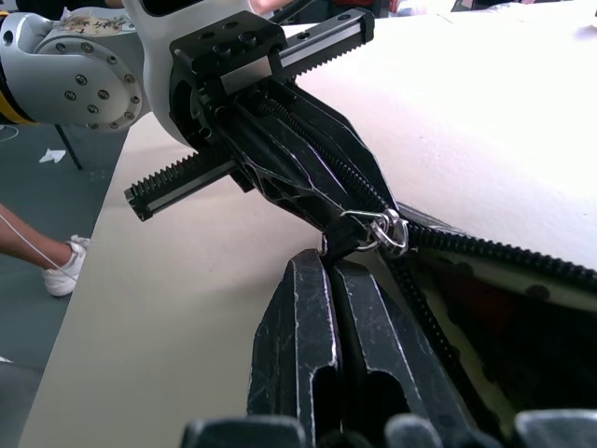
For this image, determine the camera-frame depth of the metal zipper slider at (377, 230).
8.7 centimetres

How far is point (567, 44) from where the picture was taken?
39.4 centimetres

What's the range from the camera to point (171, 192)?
13.1 centimetres

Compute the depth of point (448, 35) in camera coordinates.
43.7 centimetres

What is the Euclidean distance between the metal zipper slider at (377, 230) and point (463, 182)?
16.3 centimetres

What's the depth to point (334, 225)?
9.4 centimetres

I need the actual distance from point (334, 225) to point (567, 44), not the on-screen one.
45.6 centimetres

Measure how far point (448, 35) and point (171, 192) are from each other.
43.8 centimetres

